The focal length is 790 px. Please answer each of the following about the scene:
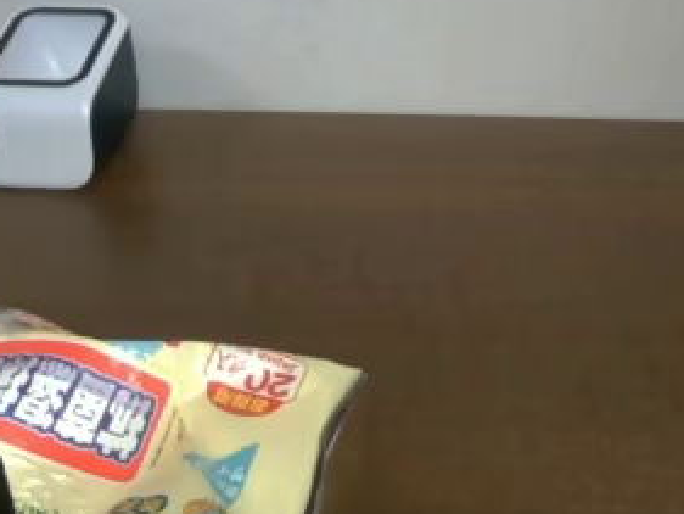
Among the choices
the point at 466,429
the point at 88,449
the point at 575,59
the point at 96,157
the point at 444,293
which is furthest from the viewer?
the point at 575,59

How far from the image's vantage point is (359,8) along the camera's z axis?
582 millimetres

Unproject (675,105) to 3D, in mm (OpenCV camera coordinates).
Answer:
(263, -119, 600)

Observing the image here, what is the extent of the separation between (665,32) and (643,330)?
28.9 centimetres

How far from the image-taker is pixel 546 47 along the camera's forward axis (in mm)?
584

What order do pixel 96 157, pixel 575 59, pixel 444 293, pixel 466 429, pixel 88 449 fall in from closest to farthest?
1. pixel 88 449
2. pixel 466 429
3. pixel 444 293
4. pixel 96 157
5. pixel 575 59

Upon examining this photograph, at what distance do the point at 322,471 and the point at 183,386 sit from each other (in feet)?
0.21

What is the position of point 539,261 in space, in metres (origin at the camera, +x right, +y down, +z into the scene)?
(0.111, 0.003, 0.441)

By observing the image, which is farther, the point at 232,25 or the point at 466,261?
the point at 232,25

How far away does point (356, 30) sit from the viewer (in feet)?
1.94

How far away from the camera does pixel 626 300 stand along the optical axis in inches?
16.05

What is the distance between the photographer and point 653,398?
0.35m

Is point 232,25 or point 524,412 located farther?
point 232,25

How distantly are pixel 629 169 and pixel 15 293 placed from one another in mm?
394

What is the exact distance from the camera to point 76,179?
517mm

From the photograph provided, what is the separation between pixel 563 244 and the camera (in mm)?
455

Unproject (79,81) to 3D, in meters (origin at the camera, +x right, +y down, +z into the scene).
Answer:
(-0.167, -0.113, 0.509)

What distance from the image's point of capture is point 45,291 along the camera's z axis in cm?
43.2

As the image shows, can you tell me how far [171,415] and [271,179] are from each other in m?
0.25

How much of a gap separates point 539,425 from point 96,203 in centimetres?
31.5

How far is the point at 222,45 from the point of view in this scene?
60.8 cm

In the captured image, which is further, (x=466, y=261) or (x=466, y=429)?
(x=466, y=261)

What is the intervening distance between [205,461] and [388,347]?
0.404 feet
